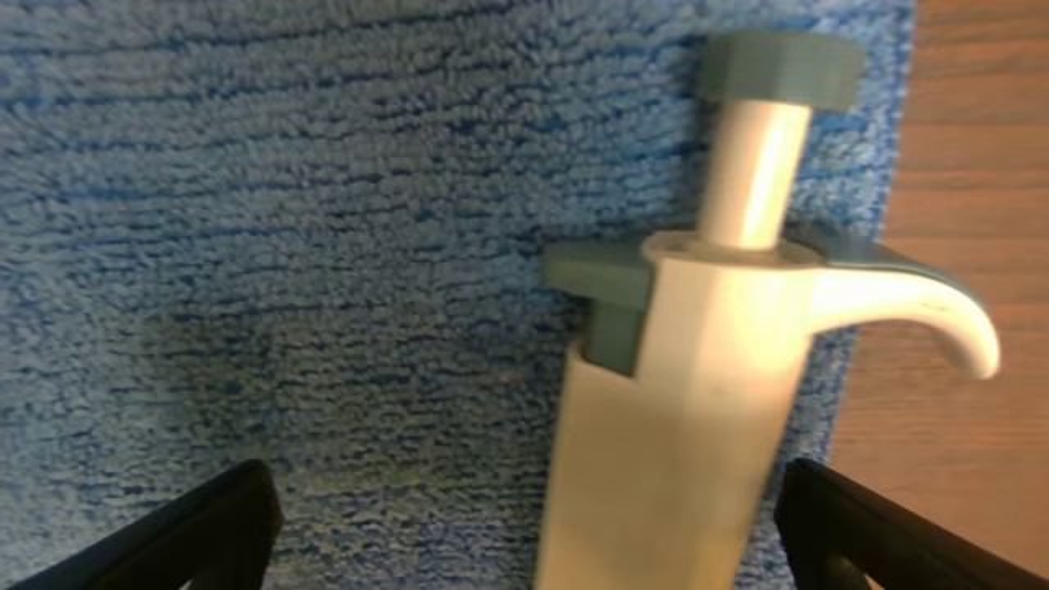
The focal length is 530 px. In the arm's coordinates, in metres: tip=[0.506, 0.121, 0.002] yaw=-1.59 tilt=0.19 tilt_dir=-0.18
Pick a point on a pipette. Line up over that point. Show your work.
Pipette: at (689, 428)
Going straight down, the gripper lands at: (516, 477)
Gap right in the image: about 0.026 m
Gap up in the image: about 0.021 m
Image right, in the arm's axes = (cos(yaw), sin(yaw)) = (cos(-1.59), sin(-1.59)) = (-0.019, -1.000)
Image up, in the arm's axes = (-sin(yaw), cos(yaw)) = (1.000, -0.019)
Move = gap right * image right + gap up * image up = 0.026 * (-0.019, -1.000) + 0.021 * (1.000, -0.019) = (0.021, -0.026) m
Goal = tip + move = (0.506, 0.121) + (0.021, -0.026) = (0.527, 0.095) m
Distance to move = sqrt(0.021^2 + (-0.026)^2) = 0.033 m
Already lined up (within 0.02 m)? 0.033 >= 0.02, so no
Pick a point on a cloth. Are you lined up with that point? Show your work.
Cloth: at (328, 246)
Going straight down, the gripper lands at: (516, 477)
Gap right in the image: about -0.031 m
Gap up in the image: about 0.045 m
Image right, in the arm's axes = (cos(yaw), sin(yaw)) = (cos(-1.59), sin(-1.59)) = (-0.019, -1.000)
Image up, in the arm's axes = (-sin(yaw), cos(yaw)) = (1.000, -0.019)
Move = gap right * image right + gap up * image up = -0.031 * (-0.019, -1.000) + 0.045 * (1.000, -0.019) = (0.046, 0.030) m
Goal = tip + move = (0.506, 0.121) + (0.046, 0.030) = (0.552, 0.151) m
Distance to move = sqrt(0.046^2 + 0.030^2) = 0.055 m
Lined up (within 0.02 m)? 0.055 >= 0.02, so no
